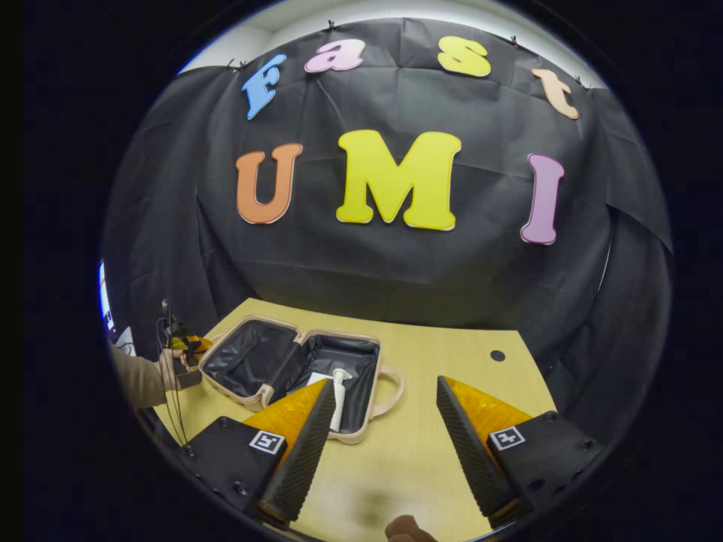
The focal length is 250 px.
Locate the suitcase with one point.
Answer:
(294,369)

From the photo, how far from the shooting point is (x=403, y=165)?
0.68 meters

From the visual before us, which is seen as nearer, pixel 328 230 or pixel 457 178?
pixel 457 178

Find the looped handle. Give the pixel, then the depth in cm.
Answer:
[392, 391], 54.3 cm

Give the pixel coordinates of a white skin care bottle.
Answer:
(340,396)

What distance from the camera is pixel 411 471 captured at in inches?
12.26

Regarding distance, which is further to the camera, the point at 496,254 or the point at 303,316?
the point at 303,316

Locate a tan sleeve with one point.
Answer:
(135,380)

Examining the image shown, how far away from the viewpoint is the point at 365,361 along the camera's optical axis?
0.62 metres

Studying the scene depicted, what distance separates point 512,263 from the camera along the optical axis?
693mm

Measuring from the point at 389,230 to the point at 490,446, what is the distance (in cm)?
72.8

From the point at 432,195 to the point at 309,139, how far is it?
47.1 cm

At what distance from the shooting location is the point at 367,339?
64.8cm

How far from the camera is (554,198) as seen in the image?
0.58 m

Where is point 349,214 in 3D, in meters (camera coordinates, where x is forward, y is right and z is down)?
(0.771, -0.038, -0.207)

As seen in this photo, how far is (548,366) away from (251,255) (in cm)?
142.3

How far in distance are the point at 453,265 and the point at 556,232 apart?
39.1 centimetres

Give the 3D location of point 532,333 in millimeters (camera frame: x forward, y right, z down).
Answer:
(765, 660, 259)

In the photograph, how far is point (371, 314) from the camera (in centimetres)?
88.5

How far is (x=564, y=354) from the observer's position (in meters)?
0.81

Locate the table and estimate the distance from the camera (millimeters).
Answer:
(422, 452), 358 millimeters
